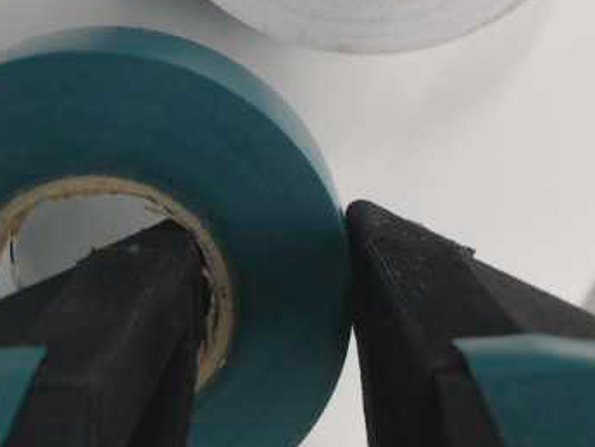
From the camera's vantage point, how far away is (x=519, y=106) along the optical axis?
7.69 inches

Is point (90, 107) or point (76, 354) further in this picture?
point (90, 107)

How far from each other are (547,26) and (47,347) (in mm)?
121

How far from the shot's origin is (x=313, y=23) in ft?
0.558

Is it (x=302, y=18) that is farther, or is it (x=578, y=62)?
(x=578, y=62)

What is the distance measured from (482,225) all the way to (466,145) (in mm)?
15

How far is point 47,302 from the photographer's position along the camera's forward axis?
0.116 metres

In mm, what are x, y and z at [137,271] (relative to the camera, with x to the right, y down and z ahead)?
(-19, 6, 131)

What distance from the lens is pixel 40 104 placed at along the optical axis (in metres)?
0.130

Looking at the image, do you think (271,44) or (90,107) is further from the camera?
(271,44)

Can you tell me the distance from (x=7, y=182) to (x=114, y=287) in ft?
0.072

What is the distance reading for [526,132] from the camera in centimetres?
19.6

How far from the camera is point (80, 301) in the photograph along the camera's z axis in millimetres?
117

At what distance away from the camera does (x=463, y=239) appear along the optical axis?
201 mm

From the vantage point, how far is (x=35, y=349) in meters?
0.102

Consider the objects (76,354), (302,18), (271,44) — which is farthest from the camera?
(271,44)

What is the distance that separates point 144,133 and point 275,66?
0.064m

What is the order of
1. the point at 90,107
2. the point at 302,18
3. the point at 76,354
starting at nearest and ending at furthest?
the point at 76,354, the point at 90,107, the point at 302,18

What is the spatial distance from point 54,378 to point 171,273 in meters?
0.035

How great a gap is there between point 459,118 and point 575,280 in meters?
0.037

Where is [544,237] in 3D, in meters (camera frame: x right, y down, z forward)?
(0.045, 0.002, 0.201)

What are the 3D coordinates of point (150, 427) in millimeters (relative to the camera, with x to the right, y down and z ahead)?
(-17, 24, 128)

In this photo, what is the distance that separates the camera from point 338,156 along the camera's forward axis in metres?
0.197
